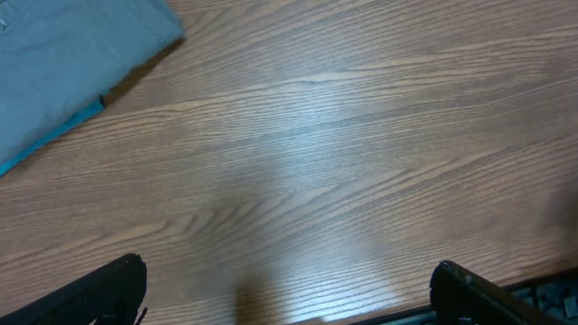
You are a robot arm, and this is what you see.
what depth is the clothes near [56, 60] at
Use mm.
350 mm
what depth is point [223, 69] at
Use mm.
437 mm
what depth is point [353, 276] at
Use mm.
442 mm
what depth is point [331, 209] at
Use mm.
442 mm
